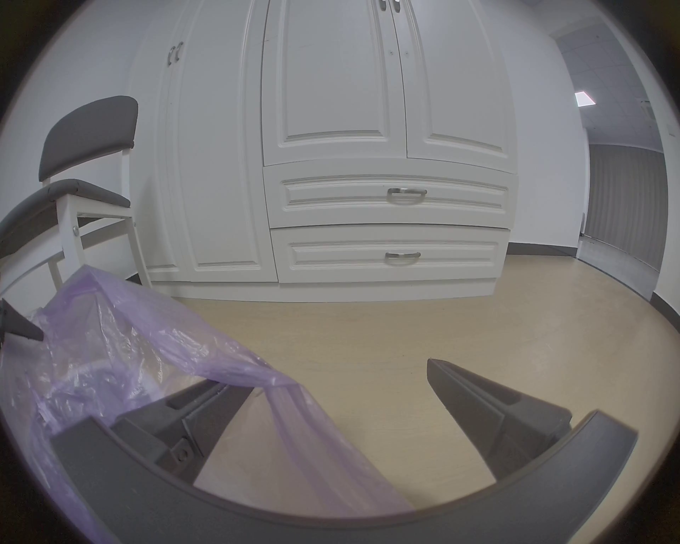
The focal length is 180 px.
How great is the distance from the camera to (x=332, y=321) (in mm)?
535

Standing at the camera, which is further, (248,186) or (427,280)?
(427,280)

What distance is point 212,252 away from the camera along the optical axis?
56.5 centimetres

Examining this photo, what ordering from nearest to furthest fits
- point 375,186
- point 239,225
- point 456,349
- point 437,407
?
point 437,407 → point 456,349 → point 375,186 → point 239,225

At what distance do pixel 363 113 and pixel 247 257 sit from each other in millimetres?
552

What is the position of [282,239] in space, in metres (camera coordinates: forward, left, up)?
(0.538, 0.176, 0.099)

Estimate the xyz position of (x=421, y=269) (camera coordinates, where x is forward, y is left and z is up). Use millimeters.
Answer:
(553, -257, 9)

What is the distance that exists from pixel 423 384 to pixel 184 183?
0.889 metres

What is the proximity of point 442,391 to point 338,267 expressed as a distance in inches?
19.71

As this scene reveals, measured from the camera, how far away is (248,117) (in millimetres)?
395

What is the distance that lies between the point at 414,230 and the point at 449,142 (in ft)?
0.906

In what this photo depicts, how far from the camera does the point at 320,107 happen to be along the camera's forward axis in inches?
15.26

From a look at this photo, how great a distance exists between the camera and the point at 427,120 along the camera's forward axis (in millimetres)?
384

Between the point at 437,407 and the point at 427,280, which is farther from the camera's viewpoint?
the point at 427,280

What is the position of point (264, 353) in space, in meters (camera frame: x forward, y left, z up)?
(0.415, 0.188, -0.201)

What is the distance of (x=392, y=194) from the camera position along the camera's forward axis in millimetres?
464

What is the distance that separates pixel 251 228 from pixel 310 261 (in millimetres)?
215

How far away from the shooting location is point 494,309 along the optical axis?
515 mm

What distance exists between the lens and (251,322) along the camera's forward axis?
532 millimetres

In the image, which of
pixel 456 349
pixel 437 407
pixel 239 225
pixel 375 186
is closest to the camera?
pixel 437 407

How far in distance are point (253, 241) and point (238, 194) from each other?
0.152 m

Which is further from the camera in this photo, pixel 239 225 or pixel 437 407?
pixel 239 225

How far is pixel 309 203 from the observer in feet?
1.601
